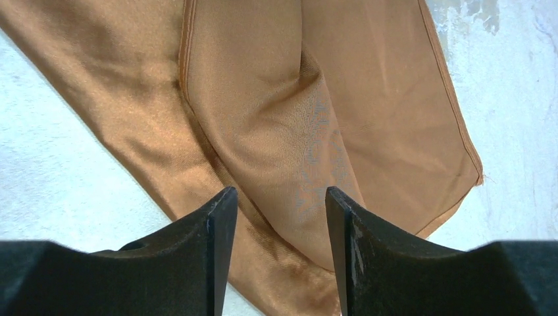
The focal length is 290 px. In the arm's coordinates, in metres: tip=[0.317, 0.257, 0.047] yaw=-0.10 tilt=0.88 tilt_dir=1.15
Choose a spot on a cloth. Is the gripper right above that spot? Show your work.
Cloth: pixel (281, 98)
Spot straight below the gripper: (260, 181)
Offset right in the image ≈ 0.015 m
Offset up in the image ≈ 0.054 m
Image right, in the arm's axes = (cos(yaw), sin(yaw)) = (cos(-0.10), sin(-0.10)) = (0.995, -0.100)
Image up, in the arm's axes = (-sin(yaw), cos(yaw)) = (0.100, 0.995)
Move = offset right × image right + offset up × image up = 0.015 × (0.995, -0.100) + 0.054 × (0.100, 0.995) = (0.020, 0.052) m
New position = tip + move = (0.317, 0.257) + (0.020, 0.052) = (0.337, 0.309) m
Distance to move = √(0.020² + 0.052²) = 0.056 m
Lined up (within 0.02 m)? 0.056 ≥ 0.02, so no
